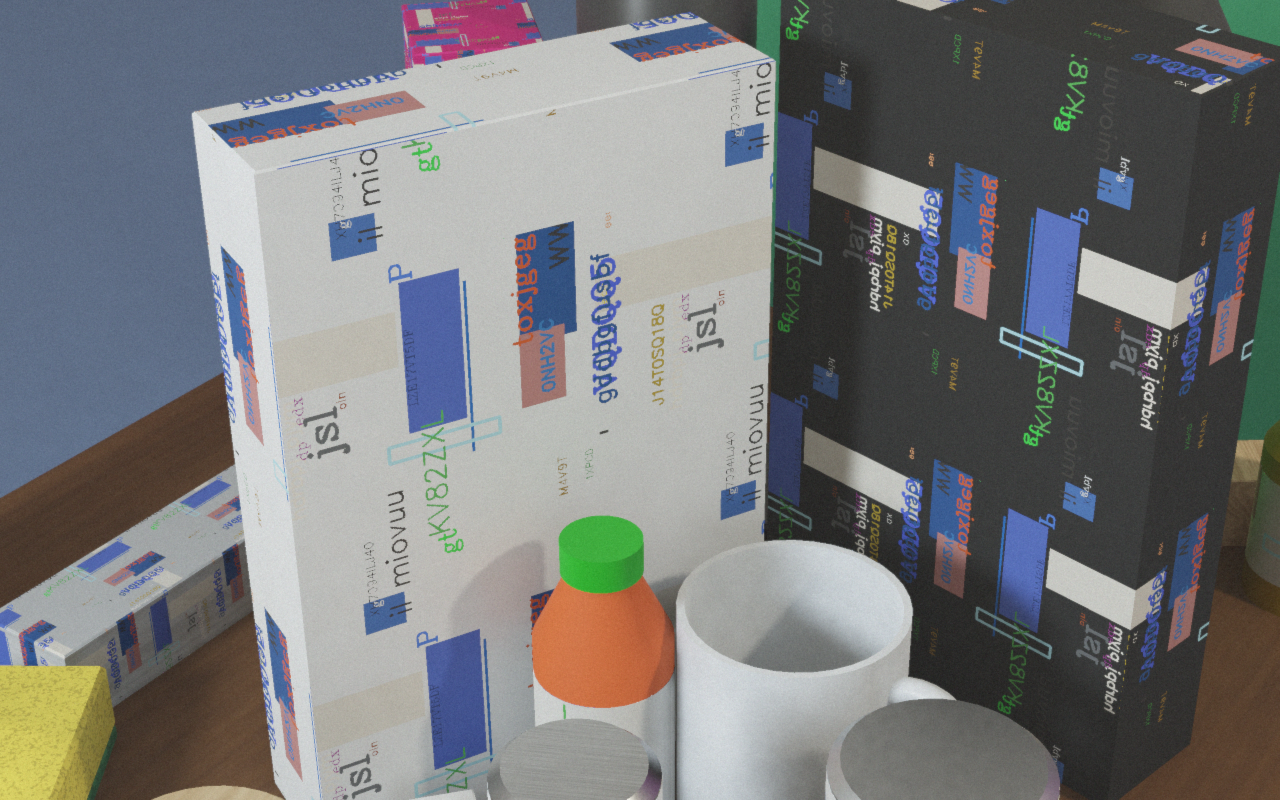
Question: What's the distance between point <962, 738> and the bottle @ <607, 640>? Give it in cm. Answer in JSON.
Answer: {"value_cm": 13.1}

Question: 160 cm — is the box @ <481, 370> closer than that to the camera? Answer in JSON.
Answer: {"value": true}

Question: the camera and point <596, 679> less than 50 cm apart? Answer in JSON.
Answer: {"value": false}

